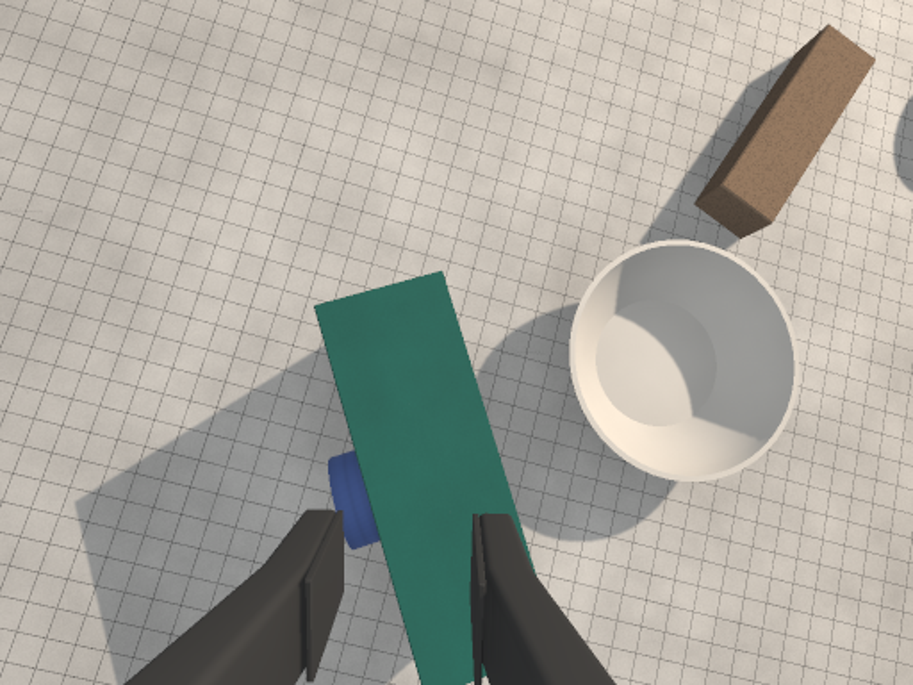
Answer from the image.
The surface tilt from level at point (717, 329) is 40 degrees.
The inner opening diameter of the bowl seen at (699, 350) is 10.5 cm.
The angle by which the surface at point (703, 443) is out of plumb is 42 degrees.
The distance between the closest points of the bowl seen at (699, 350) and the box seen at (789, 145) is 3.0 cm.
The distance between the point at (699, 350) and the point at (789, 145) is 11.2 cm.
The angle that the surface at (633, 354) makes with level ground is 0 degrees.
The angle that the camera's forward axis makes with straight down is 9 degrees.
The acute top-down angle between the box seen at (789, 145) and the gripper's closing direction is 56 degrees.
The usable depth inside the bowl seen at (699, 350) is 2.7 cm.
